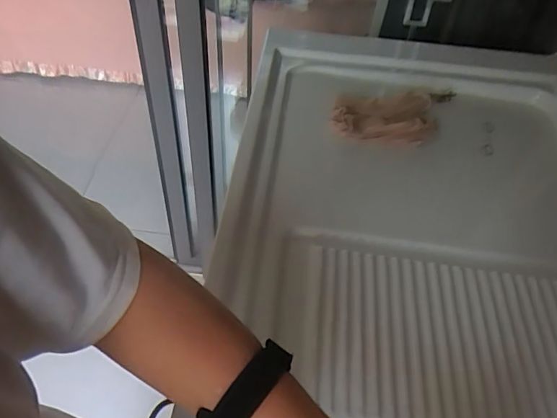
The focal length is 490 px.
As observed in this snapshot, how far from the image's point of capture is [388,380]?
2.013 ft

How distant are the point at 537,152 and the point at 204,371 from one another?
77.7 centimetres

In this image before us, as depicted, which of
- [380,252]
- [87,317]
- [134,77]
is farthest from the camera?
[134,77]

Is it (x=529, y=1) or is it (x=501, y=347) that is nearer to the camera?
(x=501, y=347)

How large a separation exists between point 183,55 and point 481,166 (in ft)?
2.170

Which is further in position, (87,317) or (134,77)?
(134,77)

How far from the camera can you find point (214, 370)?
0.298 m

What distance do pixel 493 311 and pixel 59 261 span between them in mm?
508

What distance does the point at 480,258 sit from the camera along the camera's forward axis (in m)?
0.580

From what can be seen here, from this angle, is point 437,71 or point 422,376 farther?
point 437,71

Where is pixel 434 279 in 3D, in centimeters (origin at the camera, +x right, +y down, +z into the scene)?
(18.8, 8.4, 58.5)

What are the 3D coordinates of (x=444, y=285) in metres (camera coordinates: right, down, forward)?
(0.200, 0.092, 0.586)

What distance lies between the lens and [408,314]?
0.601 meters

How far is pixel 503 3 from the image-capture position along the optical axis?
33.35 inches

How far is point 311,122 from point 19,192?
77.3 cm

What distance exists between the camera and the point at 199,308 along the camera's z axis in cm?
31.7

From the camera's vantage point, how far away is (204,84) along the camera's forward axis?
3.620 ft

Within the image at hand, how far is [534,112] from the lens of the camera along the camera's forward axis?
2.646 feet

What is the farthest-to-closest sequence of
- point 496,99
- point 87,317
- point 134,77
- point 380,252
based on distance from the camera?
point 134,77 > point 496,99 > point 380,252 > point 87,317

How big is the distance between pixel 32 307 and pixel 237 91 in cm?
198.6

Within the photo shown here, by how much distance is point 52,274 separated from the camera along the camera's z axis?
25.2cm

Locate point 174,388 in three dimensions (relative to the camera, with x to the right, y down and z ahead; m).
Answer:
(-0.065, 0.113, 0.307)

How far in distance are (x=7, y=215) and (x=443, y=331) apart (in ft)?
1.698
